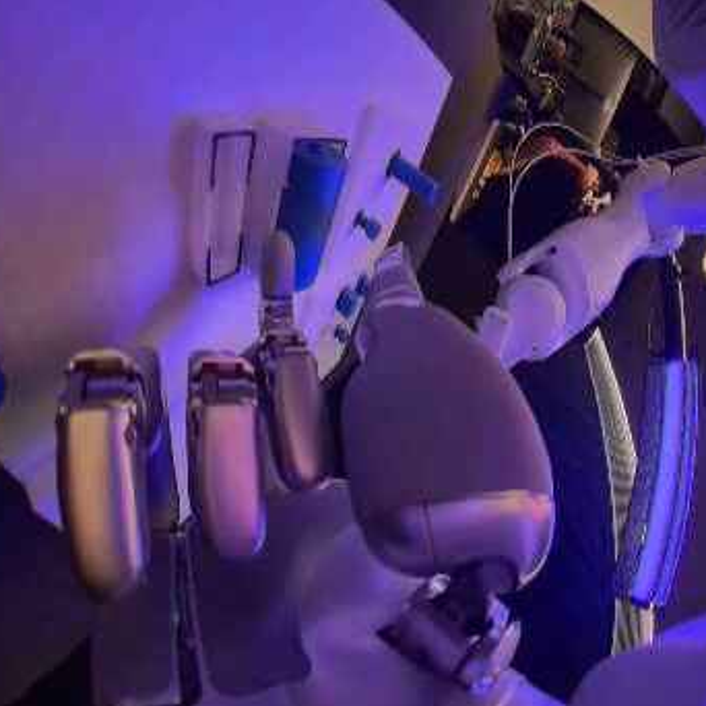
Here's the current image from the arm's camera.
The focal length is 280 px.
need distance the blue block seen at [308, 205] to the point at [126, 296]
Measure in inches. about 3.3in
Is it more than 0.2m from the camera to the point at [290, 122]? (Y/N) N
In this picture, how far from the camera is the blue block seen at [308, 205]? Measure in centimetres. about 11.5cm
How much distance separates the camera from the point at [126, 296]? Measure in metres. about 0.086m
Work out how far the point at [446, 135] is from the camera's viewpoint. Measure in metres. about 0.314m
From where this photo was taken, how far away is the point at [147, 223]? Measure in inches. about 3.1in
